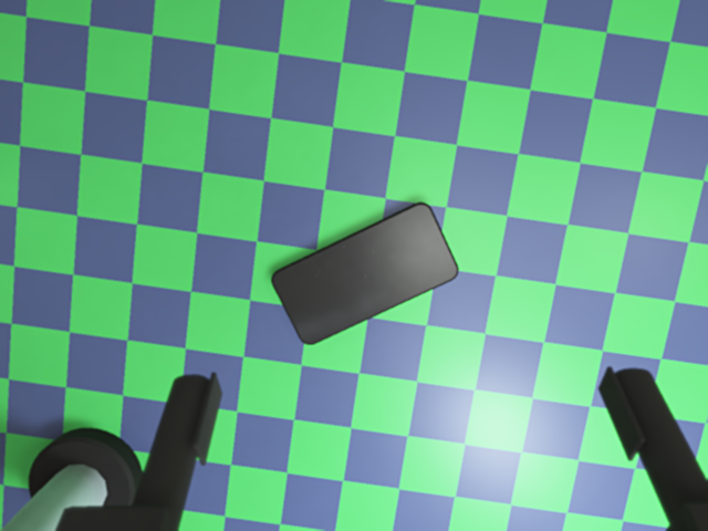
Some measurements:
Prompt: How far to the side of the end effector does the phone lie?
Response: Just about 0.7 centimetres left.

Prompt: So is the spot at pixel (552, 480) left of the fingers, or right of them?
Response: From what I can see, right.

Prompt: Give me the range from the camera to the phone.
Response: The depth is 41.8 centimetres.

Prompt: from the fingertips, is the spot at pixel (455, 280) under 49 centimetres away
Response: Yep

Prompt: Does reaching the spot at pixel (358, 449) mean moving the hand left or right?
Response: I'd say left.

